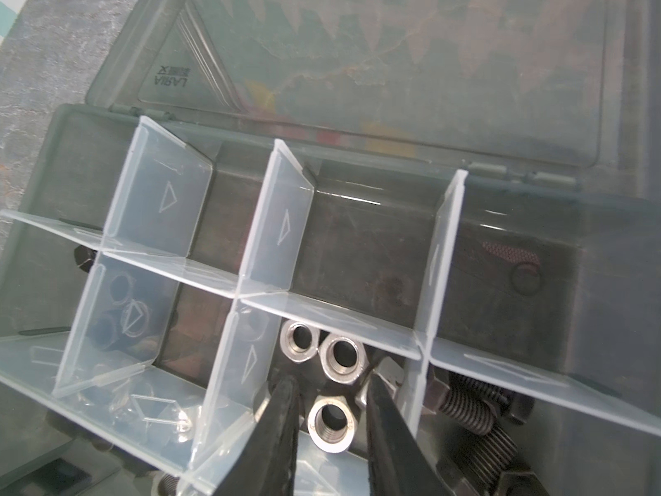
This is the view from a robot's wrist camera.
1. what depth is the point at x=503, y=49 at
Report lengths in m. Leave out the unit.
0.157
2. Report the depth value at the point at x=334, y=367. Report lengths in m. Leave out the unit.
0.147
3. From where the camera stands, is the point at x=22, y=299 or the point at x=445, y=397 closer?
point at x=445, y=397
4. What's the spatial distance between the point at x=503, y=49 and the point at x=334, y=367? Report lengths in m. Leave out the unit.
0.193
